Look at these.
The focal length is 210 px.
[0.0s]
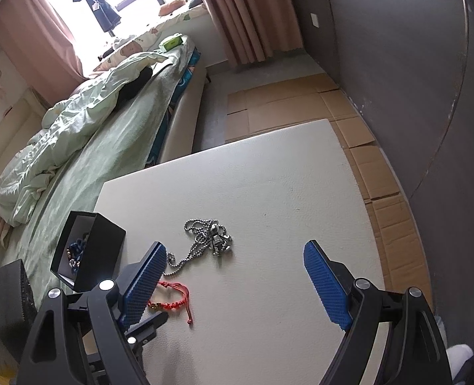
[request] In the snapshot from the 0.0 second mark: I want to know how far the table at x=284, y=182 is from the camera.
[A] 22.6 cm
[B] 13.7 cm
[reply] [A]
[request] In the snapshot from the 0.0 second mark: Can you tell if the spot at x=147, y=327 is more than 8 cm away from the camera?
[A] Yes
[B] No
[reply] [A]
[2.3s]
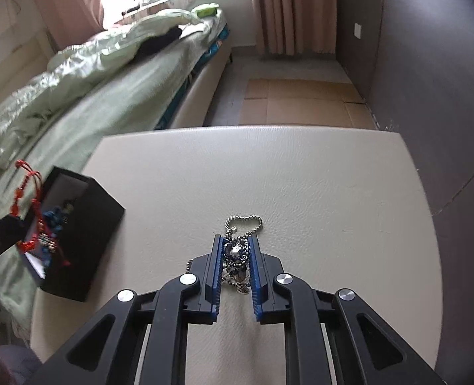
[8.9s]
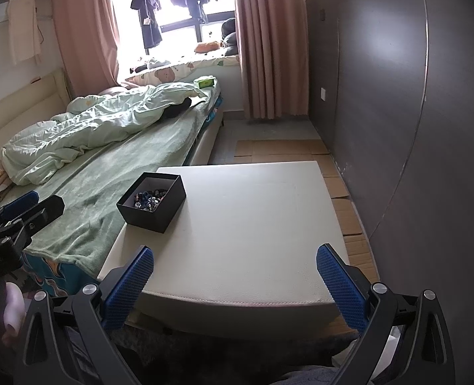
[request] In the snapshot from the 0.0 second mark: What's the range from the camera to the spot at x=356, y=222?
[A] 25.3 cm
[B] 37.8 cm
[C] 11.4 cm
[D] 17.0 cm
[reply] [D]
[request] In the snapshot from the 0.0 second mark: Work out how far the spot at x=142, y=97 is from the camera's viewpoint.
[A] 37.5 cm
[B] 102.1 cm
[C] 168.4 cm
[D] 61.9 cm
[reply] [D]
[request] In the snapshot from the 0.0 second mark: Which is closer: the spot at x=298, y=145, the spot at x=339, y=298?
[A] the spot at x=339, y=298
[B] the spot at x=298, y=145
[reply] [A]
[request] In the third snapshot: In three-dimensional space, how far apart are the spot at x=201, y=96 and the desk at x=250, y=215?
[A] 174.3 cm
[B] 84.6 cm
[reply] [B]
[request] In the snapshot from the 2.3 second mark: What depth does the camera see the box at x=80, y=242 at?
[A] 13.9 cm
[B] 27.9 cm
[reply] [A]
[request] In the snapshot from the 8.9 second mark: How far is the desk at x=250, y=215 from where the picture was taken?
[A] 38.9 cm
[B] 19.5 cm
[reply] [A]
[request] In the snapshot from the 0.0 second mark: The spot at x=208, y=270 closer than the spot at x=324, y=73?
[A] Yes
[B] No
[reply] [A]
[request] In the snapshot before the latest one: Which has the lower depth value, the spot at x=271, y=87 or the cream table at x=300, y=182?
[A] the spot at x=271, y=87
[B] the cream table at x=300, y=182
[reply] [B]
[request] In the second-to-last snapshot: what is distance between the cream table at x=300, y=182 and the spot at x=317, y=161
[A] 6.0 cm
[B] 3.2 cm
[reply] [B]
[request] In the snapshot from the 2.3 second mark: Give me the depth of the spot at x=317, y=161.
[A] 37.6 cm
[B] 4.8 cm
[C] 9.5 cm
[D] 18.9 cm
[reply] [D]
